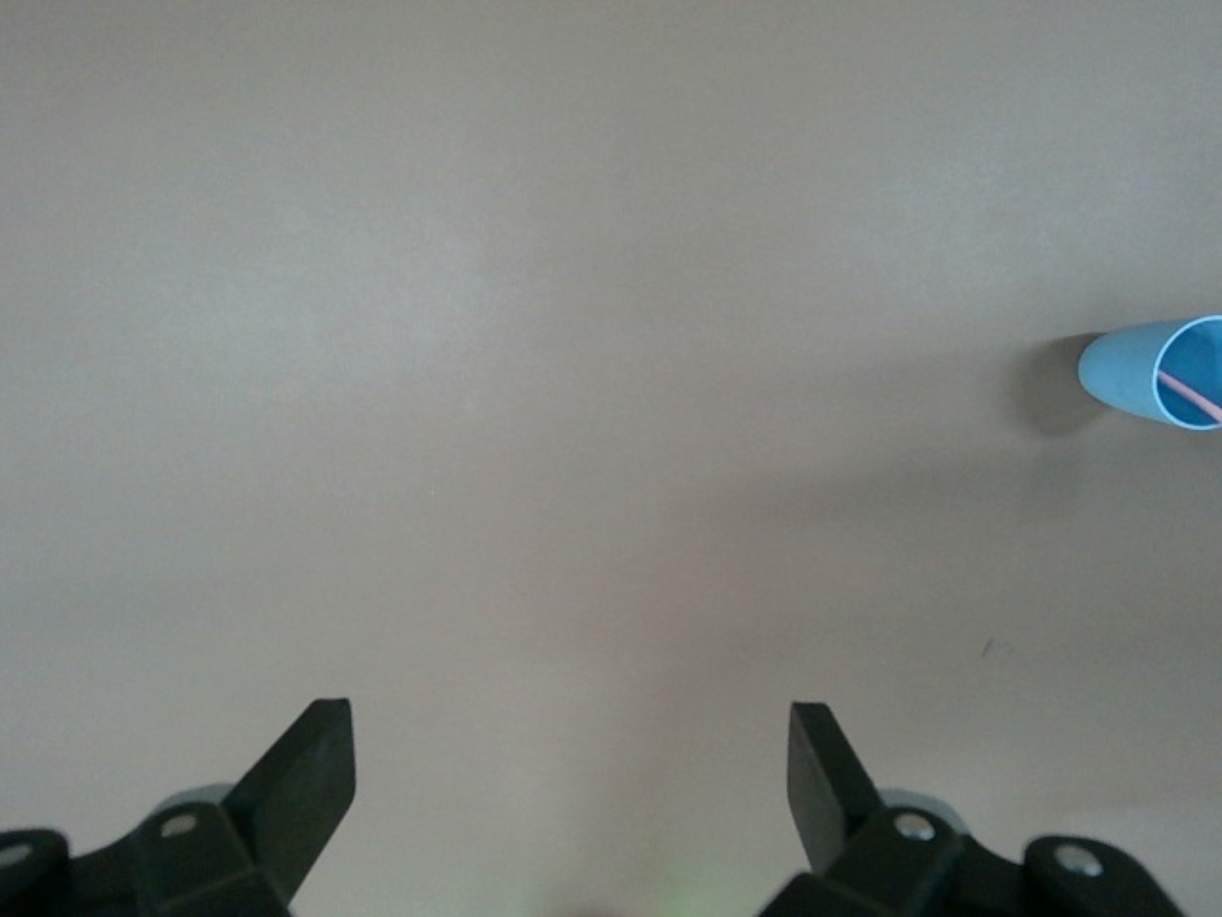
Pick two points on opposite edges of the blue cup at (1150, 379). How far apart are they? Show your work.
Physical span: about 6.9 cm
Edges: (1150, 323), (1150, 417)
Apparent span = 417 - 323 = 94 px
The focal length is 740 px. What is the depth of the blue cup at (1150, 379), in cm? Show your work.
Depth = focal length * physical span / apparent span = 740 * 6.9 / 94 = 54.3 cm
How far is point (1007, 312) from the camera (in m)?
0.591
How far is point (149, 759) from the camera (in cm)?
65.6
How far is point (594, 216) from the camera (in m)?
0.575
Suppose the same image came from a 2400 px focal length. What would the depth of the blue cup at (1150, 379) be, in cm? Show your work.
Depth = focal length * physical span / apparent span = 2400 * 6.9 / 94 = 176.2 cm
